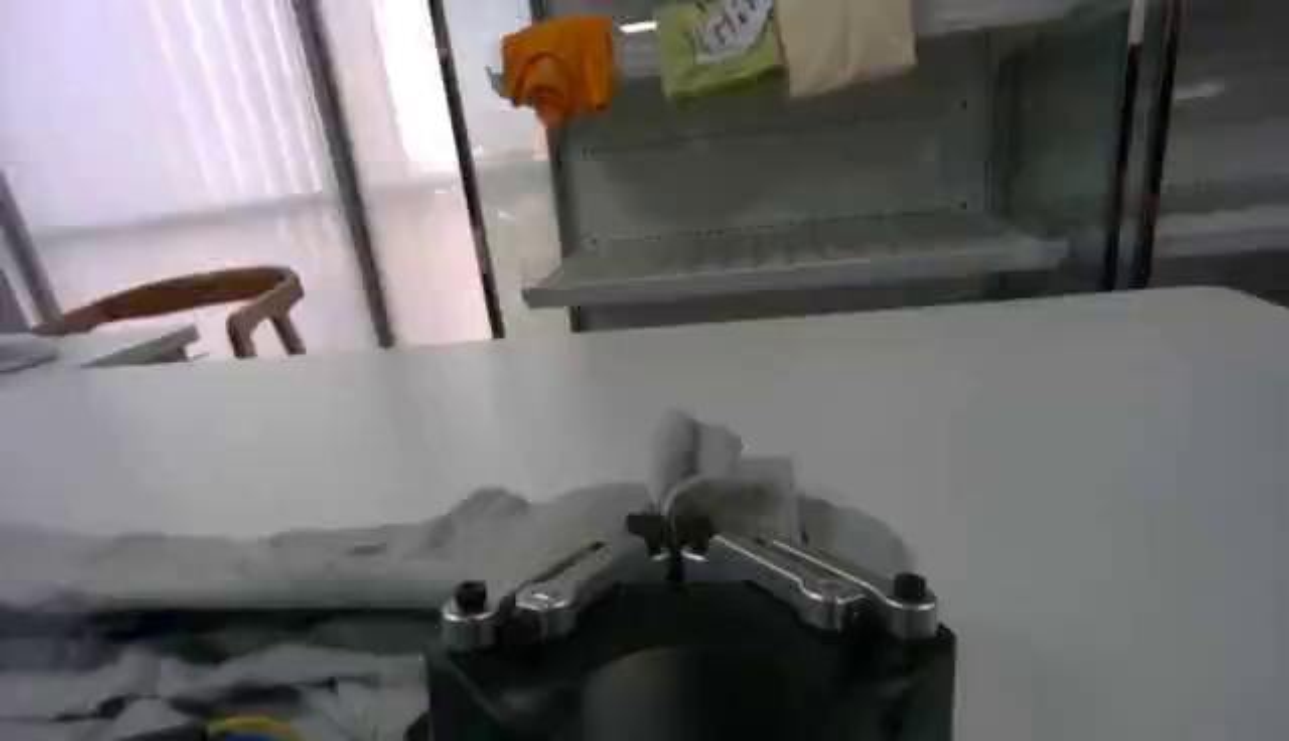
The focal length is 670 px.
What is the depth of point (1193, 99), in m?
1.241
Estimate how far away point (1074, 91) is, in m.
1.006
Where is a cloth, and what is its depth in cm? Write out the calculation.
Pixel: (556, 57)
Opposite edges: (503, 77), (613, 66)
Apparent size = √((613 - 503)² + (77 - 66)²) = 111 px
Physical size ≈ 18.7 cm
Distance from the camera = focal length × physical size / apparent size = 670 × 18.7 / 111 = 112.9 cm
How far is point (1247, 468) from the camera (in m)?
0.293
